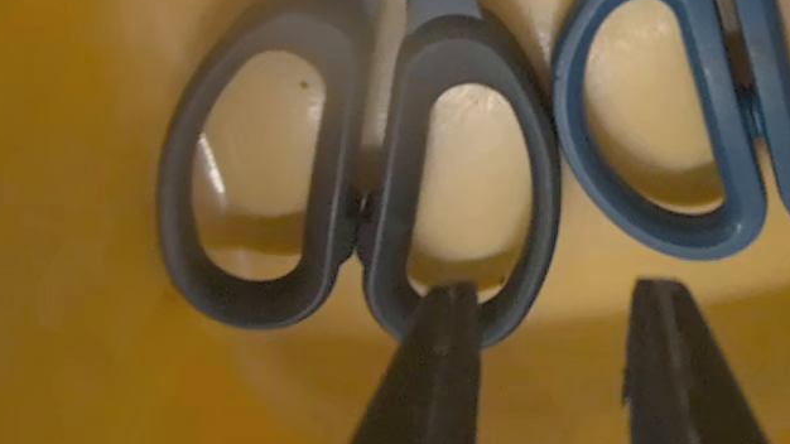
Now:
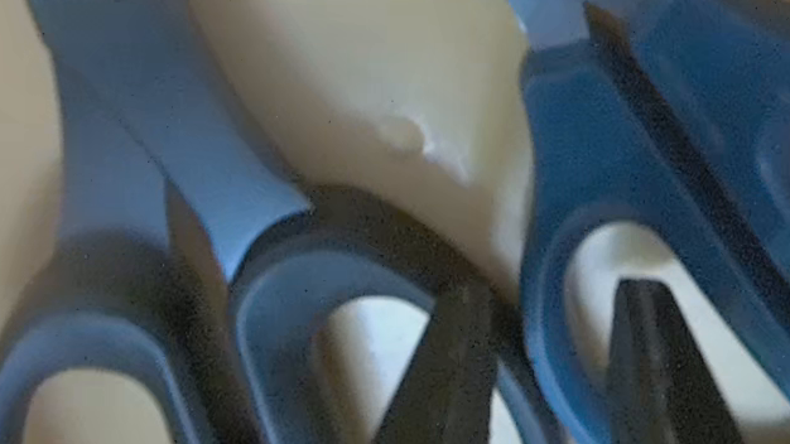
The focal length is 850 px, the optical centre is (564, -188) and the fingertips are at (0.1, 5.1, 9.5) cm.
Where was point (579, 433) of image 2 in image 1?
[571, 154]
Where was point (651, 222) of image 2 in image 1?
[673, 1]
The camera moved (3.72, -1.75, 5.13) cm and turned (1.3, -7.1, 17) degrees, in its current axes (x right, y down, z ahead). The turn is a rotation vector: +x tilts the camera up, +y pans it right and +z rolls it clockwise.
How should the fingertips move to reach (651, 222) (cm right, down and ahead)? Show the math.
In image 1: (673, 1)
Lens distortion: small
Corrected for the turn = (673, 1) rotated by (-1.3, 7.1, -17) degrees = (837, -31)
Disparity in y = -31 - 222 = -253 px
Pixels from centre = -31 - (-188) = 157 px
Depth = (focal length * move down - pixels from centre * move ahead) / disparity = (850 * (-1.75) - 157 * 5.13) / (-253) = (-1487.5 - 805.41) / (-253) = -2292.91 / (-253) = 9.1 cm
Right of the camera: about 0.9 cm
Down from the camera: about 4.1 cm
From the fingertips = (right, down, depth) - fingertips = (0.9, 4.1, 9.1) - (0.1, 5.1, 9.5) = (0.8, -1.0, -0.4) cm
If I closed now, would that point be between the fingertips? maybe
